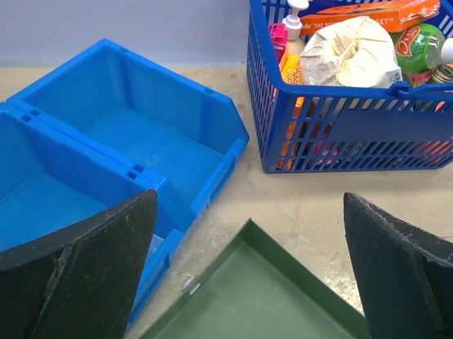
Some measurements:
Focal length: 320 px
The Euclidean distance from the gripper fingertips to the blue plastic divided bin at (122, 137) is 38.7 cm.
